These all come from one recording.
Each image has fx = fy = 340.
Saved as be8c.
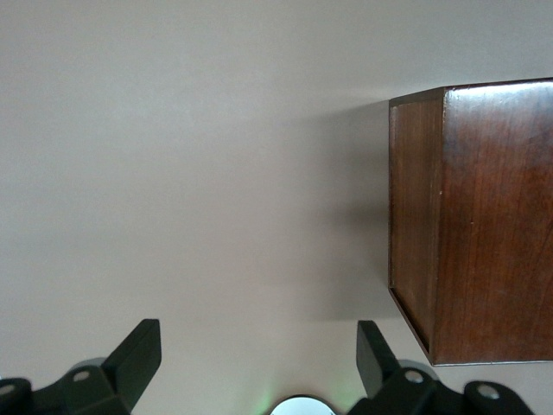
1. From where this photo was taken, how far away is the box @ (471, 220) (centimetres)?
about 38.0 cm
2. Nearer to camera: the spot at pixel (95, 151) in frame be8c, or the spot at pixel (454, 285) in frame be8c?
the spot at pixel (454, 285) in frame be8c
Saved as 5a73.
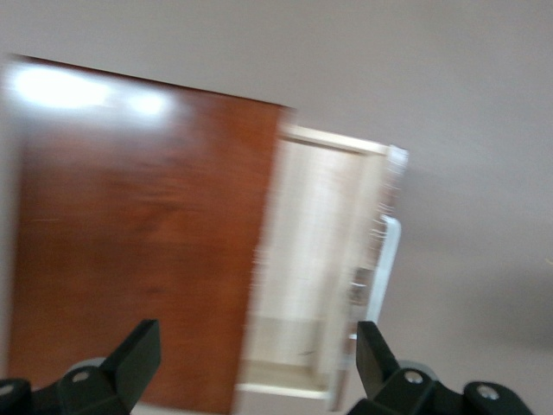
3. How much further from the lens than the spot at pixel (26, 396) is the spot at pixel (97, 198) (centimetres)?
about 22.7 cm
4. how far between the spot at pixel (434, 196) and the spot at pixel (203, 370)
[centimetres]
about 44.4 cm
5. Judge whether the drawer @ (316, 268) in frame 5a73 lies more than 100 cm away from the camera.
no
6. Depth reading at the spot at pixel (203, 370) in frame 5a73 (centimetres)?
about 36.0 cm
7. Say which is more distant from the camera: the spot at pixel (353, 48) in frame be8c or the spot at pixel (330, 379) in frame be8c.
the spot at pixel (330, 379) in frame be8c
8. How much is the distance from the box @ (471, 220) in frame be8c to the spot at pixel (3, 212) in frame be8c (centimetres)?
about 78.4 cm
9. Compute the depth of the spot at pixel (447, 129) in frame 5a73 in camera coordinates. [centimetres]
about 54.4 cm
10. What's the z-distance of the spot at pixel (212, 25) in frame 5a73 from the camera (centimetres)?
about 50.4 cm
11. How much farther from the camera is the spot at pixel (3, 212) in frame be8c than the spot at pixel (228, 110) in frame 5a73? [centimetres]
31.2 cm
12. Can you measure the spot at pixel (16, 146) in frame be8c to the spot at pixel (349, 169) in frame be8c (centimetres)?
about 59.9 cm
